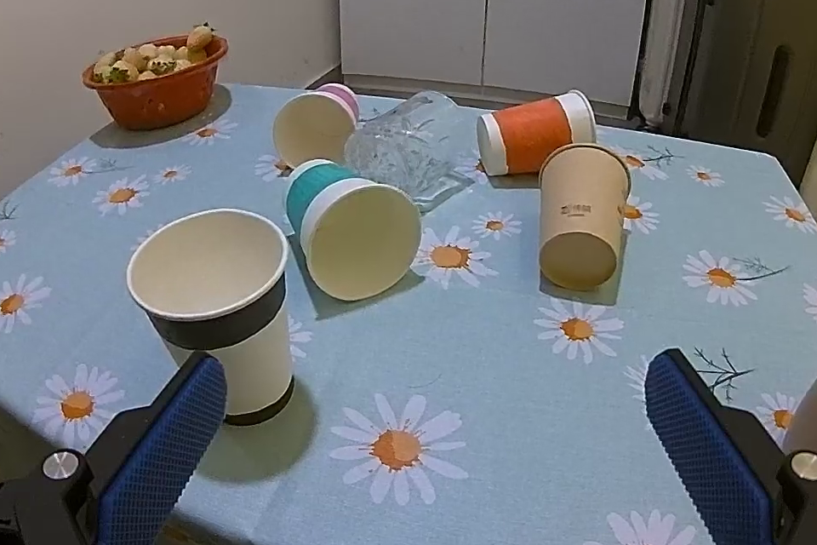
Q1. Would moving the orange cup at pixel (516, 141) rightward in the camera view bring it horizontally closer to the teal-sleeved cup at pixel (355, 229)?
A1. No.

Q2. Which way, right or left in the camera's view, would the orange cup at pixel (516, 141) move if kicked on the side turned away from the teal-sleeved cup at pixel (355, 229)?
A2. Left.

Q3. To slide the tan cup at pixel (582, 180) away from the centre of the photo, which side of it should you push on, right or left?
A3. Left.

